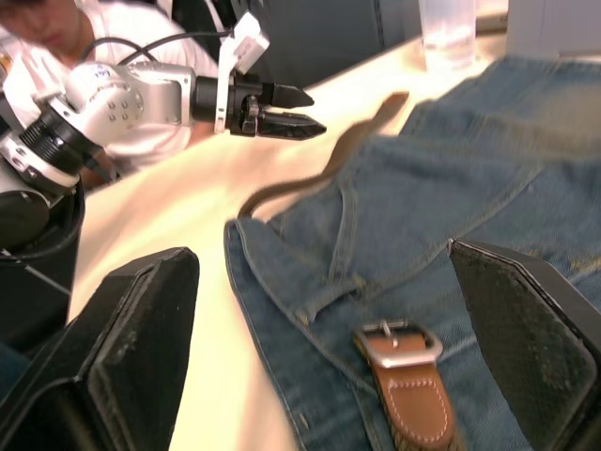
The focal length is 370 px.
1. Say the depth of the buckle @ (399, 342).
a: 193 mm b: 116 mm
a
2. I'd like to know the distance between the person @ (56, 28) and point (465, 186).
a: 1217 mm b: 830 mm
b
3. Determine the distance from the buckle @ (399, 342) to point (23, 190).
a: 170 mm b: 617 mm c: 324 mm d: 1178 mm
c
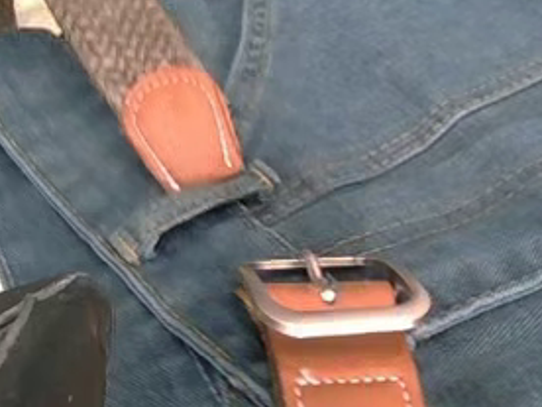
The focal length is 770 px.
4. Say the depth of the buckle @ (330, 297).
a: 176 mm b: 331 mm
a
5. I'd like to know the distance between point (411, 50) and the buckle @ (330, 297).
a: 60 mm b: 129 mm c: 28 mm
b
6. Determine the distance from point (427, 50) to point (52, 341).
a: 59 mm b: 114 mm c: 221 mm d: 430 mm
c
